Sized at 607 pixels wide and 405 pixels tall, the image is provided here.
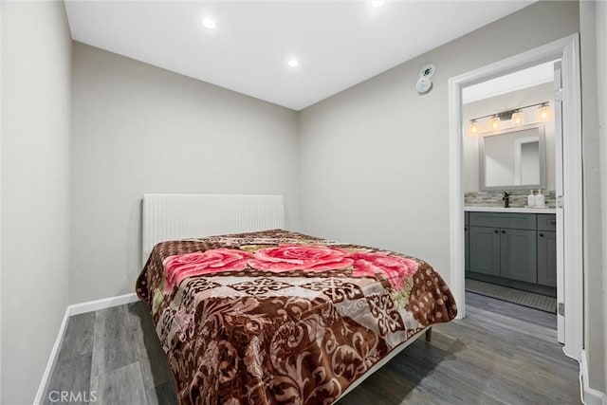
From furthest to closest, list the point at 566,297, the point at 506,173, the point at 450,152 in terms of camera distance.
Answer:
1. the point at 506,173
2. the point at 450,152
3. the point at 566,297

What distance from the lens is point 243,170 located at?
11.1 ft

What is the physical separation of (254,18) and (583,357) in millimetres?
3169

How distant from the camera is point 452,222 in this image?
7.28 feet

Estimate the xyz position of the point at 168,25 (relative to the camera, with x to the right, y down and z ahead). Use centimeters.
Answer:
(-113, -148, 206)

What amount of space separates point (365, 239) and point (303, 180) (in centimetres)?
147

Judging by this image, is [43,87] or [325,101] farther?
[325,101]

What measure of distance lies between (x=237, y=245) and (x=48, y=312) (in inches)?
47.0

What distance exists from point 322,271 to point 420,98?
2.09 metres

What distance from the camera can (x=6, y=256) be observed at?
33.3 inches

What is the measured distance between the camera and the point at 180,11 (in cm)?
192

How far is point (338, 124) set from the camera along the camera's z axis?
3355 millimetres

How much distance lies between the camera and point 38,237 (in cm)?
122

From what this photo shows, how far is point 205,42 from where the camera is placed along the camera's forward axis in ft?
7.48

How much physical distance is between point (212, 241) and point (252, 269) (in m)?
1.16

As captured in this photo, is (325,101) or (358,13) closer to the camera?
(358,13)

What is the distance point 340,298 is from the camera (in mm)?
1092

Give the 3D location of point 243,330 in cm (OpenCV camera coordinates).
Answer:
(-21, 44, 85)

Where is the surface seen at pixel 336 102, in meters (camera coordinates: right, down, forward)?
(0.45, -1.36, 3.38)

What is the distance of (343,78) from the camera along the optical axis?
9.70 feet

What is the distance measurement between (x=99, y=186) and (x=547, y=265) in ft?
15.2

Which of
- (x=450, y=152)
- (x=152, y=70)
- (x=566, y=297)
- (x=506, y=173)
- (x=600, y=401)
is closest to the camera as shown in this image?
(x=600, y=401)
